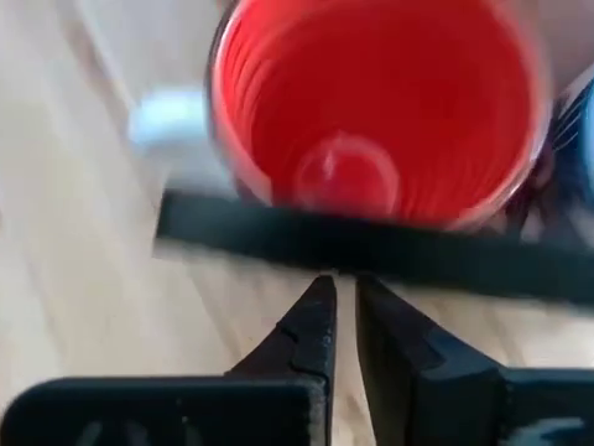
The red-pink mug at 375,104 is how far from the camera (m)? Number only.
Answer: 0.136
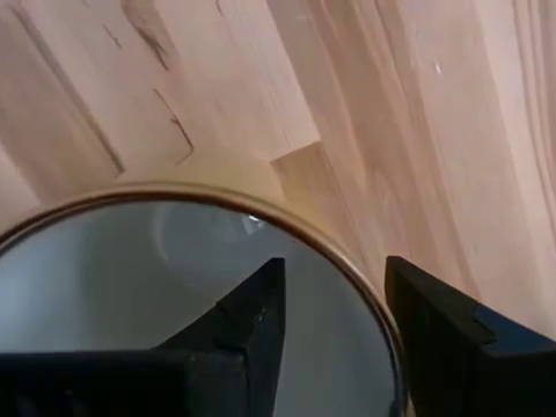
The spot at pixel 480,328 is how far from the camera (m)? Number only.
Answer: 0.063
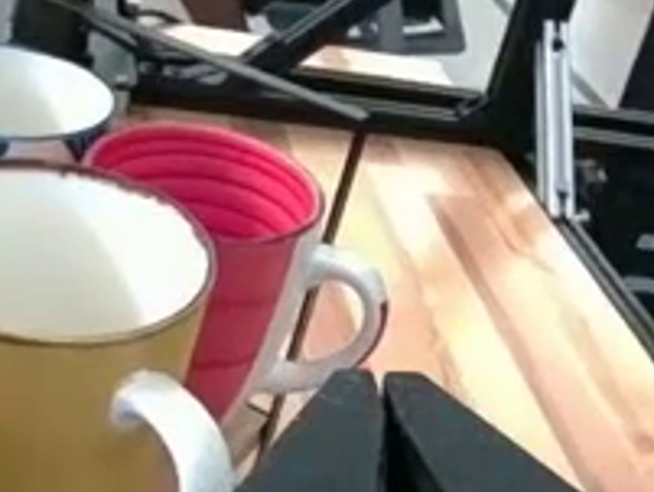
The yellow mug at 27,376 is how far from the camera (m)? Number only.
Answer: 0.262
